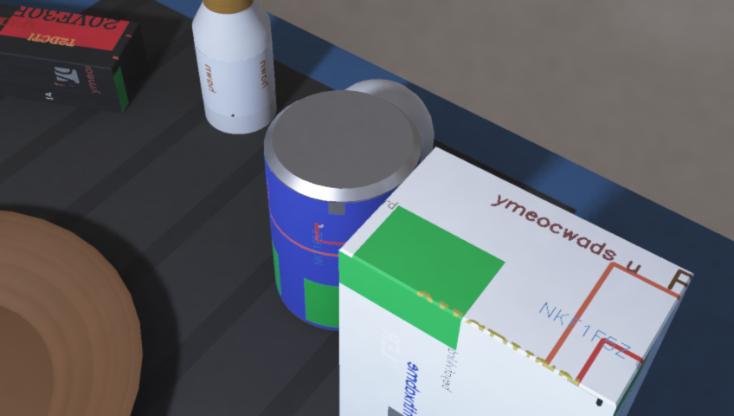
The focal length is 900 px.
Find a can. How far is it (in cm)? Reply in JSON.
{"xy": [330, 188], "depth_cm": 40.0}
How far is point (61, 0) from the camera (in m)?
0.671
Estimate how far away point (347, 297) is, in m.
0.327
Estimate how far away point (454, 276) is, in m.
0.303
